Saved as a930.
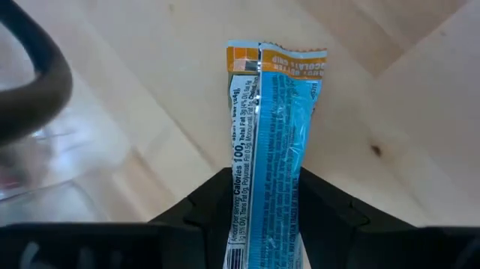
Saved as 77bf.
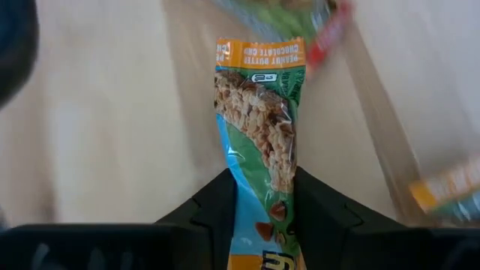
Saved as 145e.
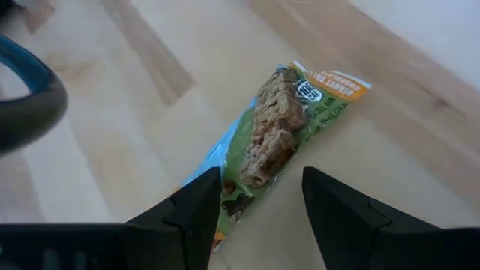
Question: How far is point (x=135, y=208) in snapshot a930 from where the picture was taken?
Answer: That's 7.4 inches.

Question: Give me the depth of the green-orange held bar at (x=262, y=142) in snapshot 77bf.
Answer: Depth: 3.6 inches.

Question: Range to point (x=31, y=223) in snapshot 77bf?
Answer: Roughly 5.5 inches from the viewpoint.

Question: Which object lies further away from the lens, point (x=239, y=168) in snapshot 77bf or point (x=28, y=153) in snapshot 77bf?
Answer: Point (x=28, y=153) in snapshot 77bf is farther.

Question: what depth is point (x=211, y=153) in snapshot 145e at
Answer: Somewhere near 4.4 inches.

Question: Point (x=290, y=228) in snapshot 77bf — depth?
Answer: Approximately 3.5 inches.

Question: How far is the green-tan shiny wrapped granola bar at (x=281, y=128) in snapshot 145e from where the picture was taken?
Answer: 3.8 inches or so.

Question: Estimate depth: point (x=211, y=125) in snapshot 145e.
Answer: Approximately 4.5 inches.

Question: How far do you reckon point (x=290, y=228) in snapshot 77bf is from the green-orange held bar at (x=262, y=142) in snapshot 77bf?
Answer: approx 1.3 inches

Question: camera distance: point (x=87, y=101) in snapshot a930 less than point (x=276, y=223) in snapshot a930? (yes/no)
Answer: no

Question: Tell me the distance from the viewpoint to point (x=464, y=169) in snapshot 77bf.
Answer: The depth is 3.9 inches.

